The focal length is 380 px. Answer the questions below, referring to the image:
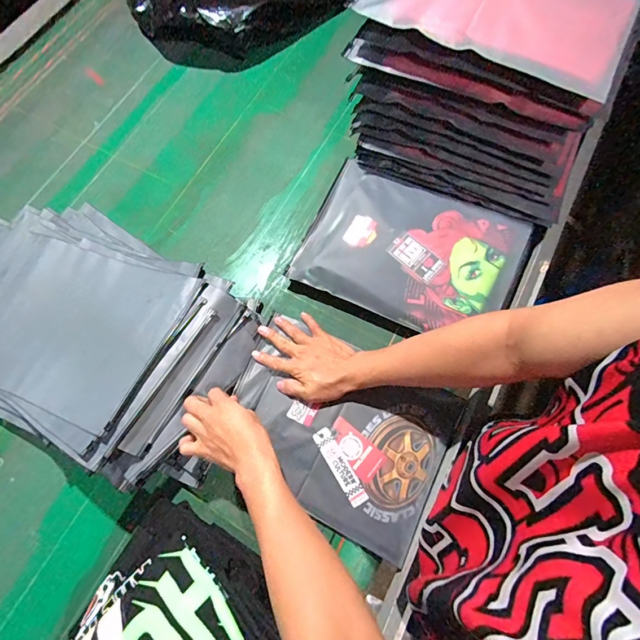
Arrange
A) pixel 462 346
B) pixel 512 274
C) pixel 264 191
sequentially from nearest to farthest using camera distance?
pixel 462 346 < pixel 512 274 < pixel 264 191

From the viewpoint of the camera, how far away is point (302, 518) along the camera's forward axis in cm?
42.7

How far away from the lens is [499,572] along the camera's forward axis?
295mm

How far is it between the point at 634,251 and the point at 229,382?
7.168 ft

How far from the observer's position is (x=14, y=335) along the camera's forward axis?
0.627 m

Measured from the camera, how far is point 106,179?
0.761m

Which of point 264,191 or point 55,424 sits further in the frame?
point 264,191

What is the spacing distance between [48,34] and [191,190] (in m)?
0.679

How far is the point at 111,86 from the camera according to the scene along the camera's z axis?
854 mm

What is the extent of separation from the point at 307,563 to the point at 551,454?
25.5 cm

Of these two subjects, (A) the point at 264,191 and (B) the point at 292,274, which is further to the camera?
(A) the point at 264,191

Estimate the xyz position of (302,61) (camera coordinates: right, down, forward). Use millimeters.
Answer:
(-37, -563, 816)

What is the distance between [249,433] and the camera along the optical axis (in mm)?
485

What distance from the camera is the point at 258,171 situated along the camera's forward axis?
2.489ft

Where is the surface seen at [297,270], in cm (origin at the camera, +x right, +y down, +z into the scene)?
(-3.8, -8.5, 63.5)

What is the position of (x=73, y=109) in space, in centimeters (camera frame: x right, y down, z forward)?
(-55.3, -47.0, 83.9)

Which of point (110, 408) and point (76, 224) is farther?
point (76, 224)

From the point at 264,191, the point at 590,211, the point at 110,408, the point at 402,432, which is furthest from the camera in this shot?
the point at 590,211

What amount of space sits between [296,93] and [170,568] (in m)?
0.873

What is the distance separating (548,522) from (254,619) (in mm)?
316

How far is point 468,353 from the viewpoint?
1.427 feet

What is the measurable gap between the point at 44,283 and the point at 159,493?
41.4cm

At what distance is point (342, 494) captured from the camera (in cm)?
54.0
